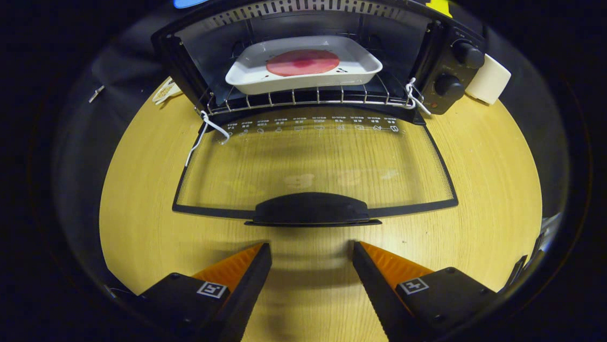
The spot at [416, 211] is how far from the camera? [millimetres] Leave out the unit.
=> 161
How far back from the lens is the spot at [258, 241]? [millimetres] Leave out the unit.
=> 169
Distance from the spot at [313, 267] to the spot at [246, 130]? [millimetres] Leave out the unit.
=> 211
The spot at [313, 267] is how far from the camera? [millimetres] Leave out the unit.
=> 152
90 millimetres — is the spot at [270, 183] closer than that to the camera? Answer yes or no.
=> No.
